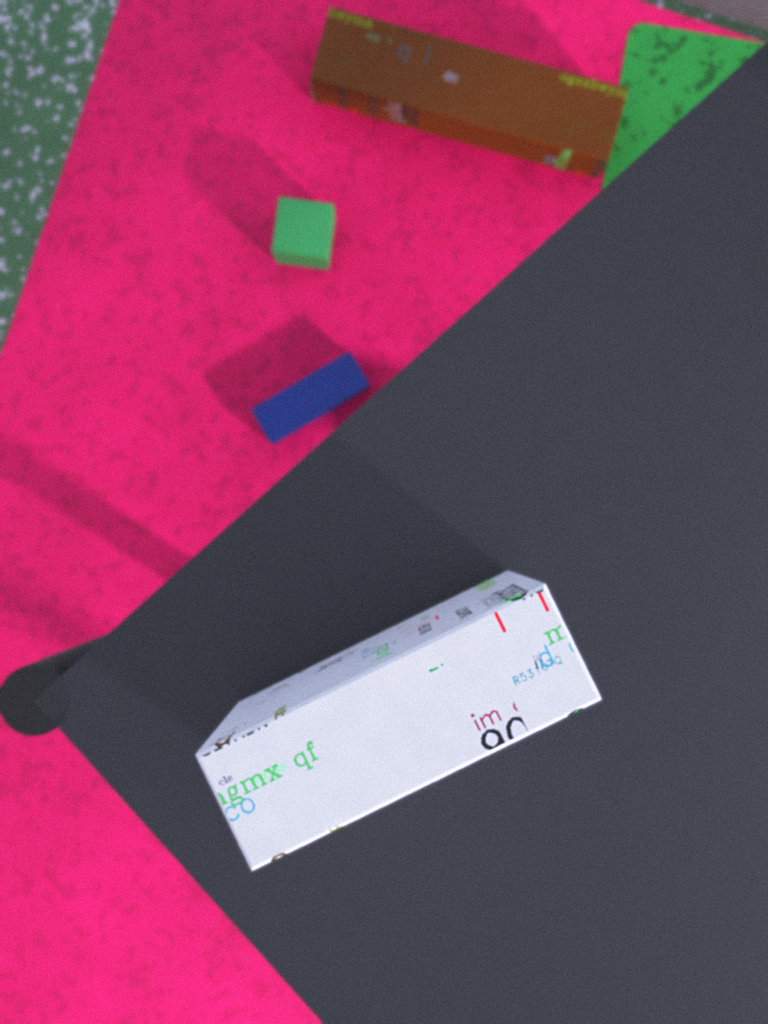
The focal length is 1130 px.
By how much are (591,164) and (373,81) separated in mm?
143

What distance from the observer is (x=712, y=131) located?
317 millimetres

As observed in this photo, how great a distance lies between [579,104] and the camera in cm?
68.6

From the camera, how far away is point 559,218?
72.4 centimetres

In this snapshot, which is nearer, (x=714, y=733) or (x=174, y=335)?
(x=714, y=733)

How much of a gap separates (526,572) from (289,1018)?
1.686ft

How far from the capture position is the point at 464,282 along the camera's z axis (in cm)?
72.4

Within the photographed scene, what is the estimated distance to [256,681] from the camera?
0.32 meters

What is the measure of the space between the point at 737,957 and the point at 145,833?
48.3cm

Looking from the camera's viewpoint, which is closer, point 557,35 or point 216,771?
point 216,771

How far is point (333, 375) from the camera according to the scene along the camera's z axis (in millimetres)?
703

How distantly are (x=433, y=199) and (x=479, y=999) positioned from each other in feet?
1.74

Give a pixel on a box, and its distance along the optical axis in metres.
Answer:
(466,93), 0.686 metres

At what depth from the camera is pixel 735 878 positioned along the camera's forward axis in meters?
0.31

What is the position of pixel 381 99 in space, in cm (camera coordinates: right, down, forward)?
(-0.2, -25.1, 68.8)

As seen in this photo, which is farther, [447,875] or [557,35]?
[557,35]

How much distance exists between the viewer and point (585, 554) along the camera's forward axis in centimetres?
31.5

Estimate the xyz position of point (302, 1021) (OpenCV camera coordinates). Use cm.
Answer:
(-5.2, 32.3, 71.7)
